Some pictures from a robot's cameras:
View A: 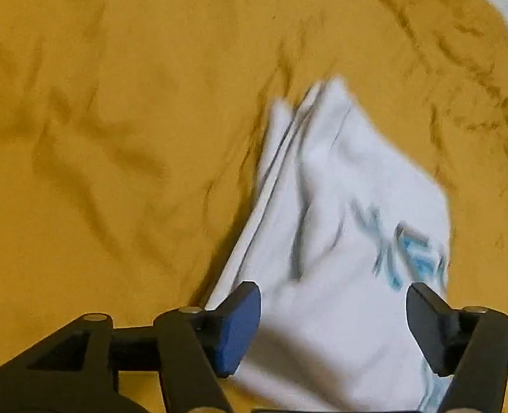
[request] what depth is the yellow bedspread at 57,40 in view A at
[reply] about 226 mm
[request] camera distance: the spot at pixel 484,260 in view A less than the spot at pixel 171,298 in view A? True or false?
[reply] false
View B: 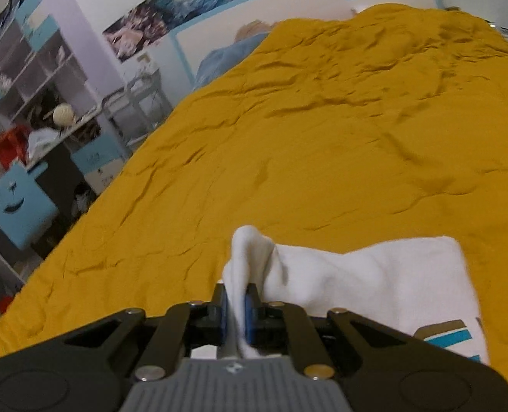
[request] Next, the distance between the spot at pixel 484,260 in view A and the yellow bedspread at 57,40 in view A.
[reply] about 628 mm
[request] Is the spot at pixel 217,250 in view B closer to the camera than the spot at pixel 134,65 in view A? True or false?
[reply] false
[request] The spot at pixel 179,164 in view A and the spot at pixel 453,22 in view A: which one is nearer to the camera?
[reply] the spot at pixel 179,164 in view A
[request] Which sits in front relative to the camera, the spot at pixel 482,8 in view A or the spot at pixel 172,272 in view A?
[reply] the spot at pixel 172,272 in view A
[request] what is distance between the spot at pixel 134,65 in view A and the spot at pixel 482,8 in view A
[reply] about 1425 mm
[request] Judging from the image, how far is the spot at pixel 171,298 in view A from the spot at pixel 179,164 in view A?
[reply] about 83 mm
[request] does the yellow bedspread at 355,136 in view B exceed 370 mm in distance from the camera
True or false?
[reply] true
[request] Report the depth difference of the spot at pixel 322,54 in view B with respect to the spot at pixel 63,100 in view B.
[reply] about -867 mm
